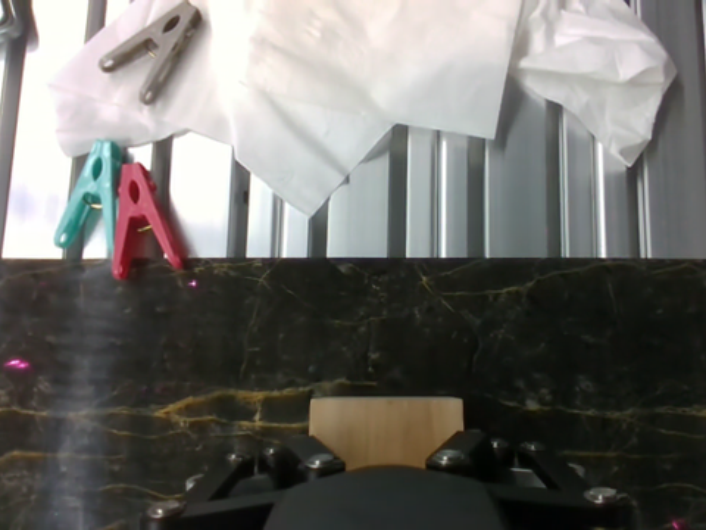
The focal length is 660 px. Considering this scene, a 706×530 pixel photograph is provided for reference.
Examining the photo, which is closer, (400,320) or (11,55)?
(400,320)

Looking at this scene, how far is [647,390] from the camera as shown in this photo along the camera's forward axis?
31.0cm

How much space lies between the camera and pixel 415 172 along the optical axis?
334mm

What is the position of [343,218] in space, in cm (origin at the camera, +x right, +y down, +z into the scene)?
(-0.5, -2.3, 33.2)

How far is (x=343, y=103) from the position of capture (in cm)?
33.5

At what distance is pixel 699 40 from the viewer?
0.337 m

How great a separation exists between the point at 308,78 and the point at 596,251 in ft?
0.551

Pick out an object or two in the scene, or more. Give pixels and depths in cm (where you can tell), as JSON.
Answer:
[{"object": "block", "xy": [383, 429]}, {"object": "grey clip", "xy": [149, 36], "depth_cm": 33.9}]

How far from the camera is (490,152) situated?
0.334m

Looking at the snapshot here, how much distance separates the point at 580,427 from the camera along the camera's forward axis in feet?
1.015

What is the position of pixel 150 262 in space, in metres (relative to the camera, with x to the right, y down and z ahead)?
(-0.098, -0.001, 0.333)

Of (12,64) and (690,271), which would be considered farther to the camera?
(12,64)

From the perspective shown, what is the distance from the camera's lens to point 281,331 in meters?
0.324

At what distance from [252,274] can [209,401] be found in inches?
2.48

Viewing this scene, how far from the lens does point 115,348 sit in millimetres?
327

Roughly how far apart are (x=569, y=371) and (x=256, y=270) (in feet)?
0.524

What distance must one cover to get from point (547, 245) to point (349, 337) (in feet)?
0.357
